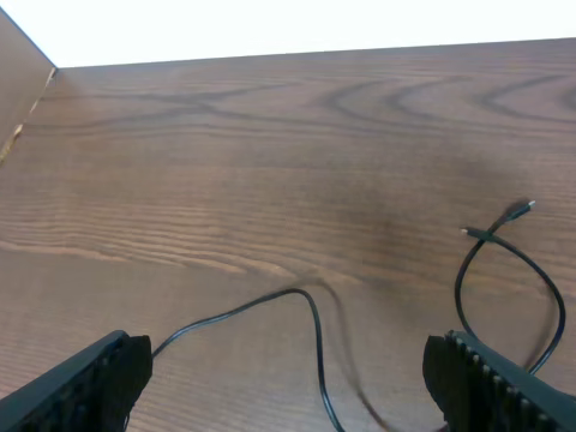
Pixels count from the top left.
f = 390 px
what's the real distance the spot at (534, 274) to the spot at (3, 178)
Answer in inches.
28.9 inches

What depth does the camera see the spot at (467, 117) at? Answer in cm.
47.7 centimetres

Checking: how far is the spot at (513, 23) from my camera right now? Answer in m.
0.497 metres

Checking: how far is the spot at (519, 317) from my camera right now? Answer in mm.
368 millimetres

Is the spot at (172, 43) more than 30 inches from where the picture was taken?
nope

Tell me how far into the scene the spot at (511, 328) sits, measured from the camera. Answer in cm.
36.5 centimetres

